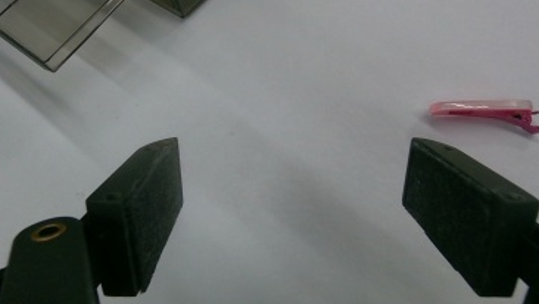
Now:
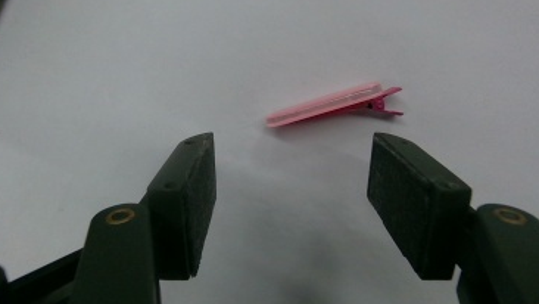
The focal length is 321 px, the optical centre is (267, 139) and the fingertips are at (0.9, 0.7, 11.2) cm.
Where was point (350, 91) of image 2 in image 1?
[501, 101]
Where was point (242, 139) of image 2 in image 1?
[401, 120]
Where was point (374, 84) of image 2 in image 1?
[522, 104]
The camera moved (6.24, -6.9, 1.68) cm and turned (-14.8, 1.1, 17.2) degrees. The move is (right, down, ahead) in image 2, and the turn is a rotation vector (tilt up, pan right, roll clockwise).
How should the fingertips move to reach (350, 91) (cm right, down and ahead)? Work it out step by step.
Same point in image 1: (501, 101)
Lens distortion: small
Corrected for the turn = (501, 101) rotated by (14.8, -1.1, -17.2) degrees = (478, -60)
Disparity in y = -60 - 91 = -151 px
Pixels from centre = -60 - 139 = -199 px
Depth = (focal length × move down - pixels from centre × move ahead) / disparity = (321 × (-6.9) - (-199) × 1.68) / (-151) = (-2214.9 - (-334.32)) / (-151) = -1880.58 / (-151) = 12.5 cm
Right of the camera = (x - centre x) × depth / focal length = (350 - 267) × 12.5 / 321 = 3.2 cm
Down from the camera = (y - centre y) × depth / focal length = (91 - 139) × 12.5 / 321 = -1.9 cm
From the fingertips = (right, down, depth) - fingertips = (3.2, -1.9, 12.5) - (0.9, 0.7, 11.2) = (2.3, -2.6, 1.3) cm
Is that point where the fingertips would close? no
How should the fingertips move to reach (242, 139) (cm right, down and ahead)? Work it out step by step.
Same point in image 1: (401, 120)
Lens distortion: small
Corrected for the turn = (401, 120) rotated by (14.8, -1.1, -17.2) degrees = (377, -6)
Disparity in y = -6 - 139 = -145 px
Pixels from centre = -6 - 139 = -145 px
Depth = (focal length × move down - pixels from centre × move ahead) / disparity = (321 × (-6.9) - (-145) × 1.68) / (-145) = (-2214.9 - (-243.6)) / (-145) = -1971.3 / (-145) = 13.6 cm
Right of the camera = (x - centre x) × depth / focal length = (242 - 267) × 13.6 / 321 = -1.1 cm
Down from the camera = (y - centre y) × depth / focal length = (139 - 139) × 13.6 / 321 = 0.0 cm
From the fingertips = (right, down, depth) - fingertips = (-1.1, 0.0, 13.6) - (0.9, 0.7, 11.2) = (-2.0, -0.7, 2.4) cm
Is that point where the fingertips would close? no
